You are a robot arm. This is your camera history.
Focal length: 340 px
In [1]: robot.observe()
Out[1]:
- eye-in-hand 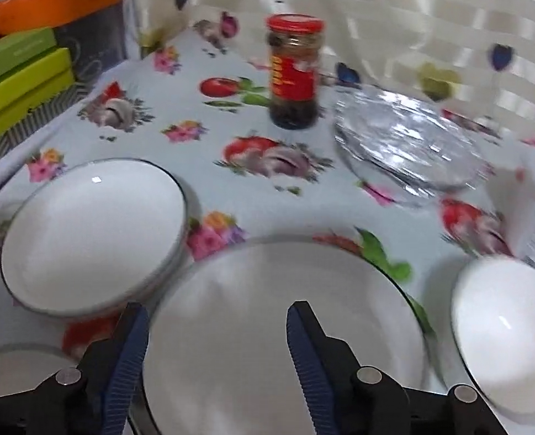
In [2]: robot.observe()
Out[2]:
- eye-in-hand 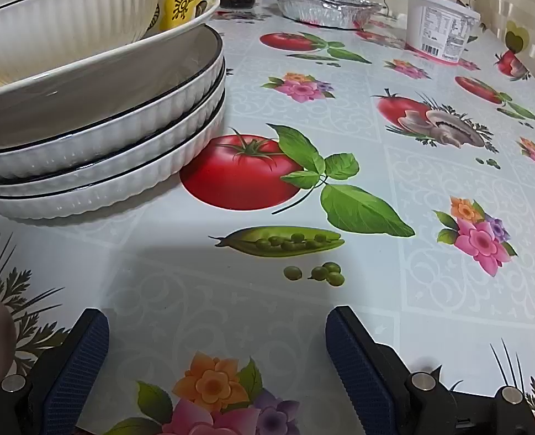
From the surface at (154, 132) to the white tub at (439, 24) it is forty-three centimetres.
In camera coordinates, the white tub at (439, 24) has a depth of thirty-seven centimetres.
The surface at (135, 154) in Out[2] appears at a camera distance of thirteen centimetres.
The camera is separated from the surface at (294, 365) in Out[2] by eleven centimetres.
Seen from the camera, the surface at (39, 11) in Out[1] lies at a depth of thirty-nine centimetres.
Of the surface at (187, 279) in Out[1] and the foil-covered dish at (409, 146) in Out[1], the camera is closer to the surface at (187, 279) in Out[1].
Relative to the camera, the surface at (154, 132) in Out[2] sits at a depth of thirteen centimetres.
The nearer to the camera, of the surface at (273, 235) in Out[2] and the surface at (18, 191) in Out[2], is the surface at (18, 191) in Out[2].
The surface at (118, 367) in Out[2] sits ten centimetres from the camera.
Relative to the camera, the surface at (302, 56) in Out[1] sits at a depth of thirty-five centimetres.
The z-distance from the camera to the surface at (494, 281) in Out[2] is fifteen centimetres.
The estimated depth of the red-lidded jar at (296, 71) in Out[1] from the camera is thirty-six centimetres.
